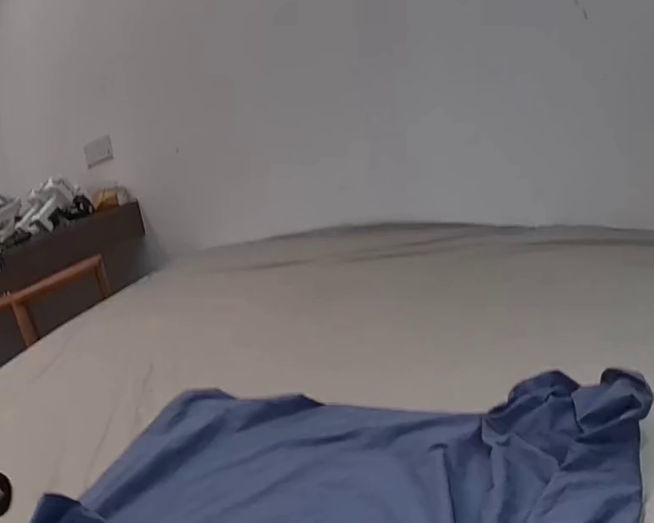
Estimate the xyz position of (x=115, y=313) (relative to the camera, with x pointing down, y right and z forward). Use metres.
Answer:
(0.103, -0.562, 1.224)

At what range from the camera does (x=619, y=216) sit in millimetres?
1195

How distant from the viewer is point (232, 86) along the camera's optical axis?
5.270ft

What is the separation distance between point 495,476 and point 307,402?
260mm

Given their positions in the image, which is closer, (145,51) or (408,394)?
(408,394)

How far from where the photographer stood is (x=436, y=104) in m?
1.350

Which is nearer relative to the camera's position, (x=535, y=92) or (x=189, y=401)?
(x=189, y=401)

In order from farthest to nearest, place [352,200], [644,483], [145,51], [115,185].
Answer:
1. [115,185]
2. [145,51]
3. [352,200]
4. [644,483]

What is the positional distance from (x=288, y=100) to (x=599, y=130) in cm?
92.7

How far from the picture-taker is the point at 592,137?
1.181 meters

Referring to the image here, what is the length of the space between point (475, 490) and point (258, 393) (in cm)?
34.0

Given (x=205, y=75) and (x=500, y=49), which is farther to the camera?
(x=205, y=75)

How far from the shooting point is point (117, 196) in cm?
187.2

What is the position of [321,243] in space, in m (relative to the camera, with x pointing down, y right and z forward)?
(-0.054, -0.017, 1.425)

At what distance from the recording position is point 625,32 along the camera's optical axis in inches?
42.23

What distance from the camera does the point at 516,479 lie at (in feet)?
1.141

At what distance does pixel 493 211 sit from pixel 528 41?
508mm

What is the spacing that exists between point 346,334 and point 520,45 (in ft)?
3.192

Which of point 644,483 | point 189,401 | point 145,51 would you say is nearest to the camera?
point 644,483

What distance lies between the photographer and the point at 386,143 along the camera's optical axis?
1444 mm

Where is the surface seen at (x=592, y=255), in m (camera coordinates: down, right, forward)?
(-0.040, 0.583, 0.977)

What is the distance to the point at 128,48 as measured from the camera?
1742mm

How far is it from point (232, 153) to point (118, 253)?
609 millimetres
